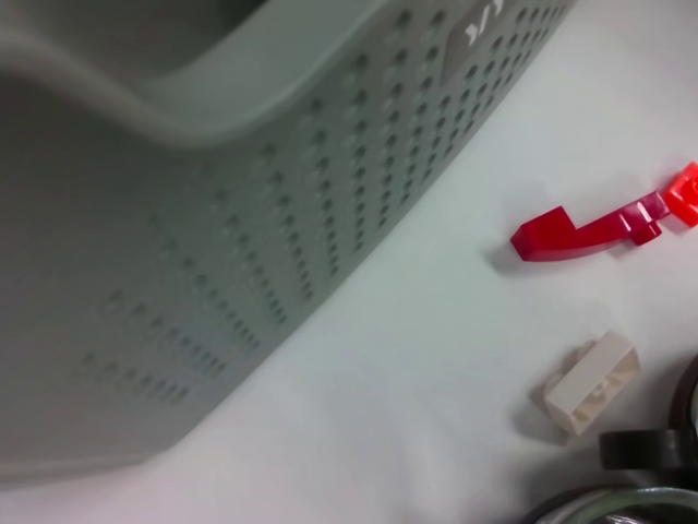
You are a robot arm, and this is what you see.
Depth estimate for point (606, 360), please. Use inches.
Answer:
8.2 in.
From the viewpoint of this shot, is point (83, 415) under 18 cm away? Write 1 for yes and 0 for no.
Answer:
1
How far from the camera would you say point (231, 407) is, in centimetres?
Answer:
21.8 cm.
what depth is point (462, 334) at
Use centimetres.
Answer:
22.4 cm.
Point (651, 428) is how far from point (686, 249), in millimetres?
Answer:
63 mm.
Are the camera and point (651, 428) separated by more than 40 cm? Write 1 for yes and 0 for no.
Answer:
0
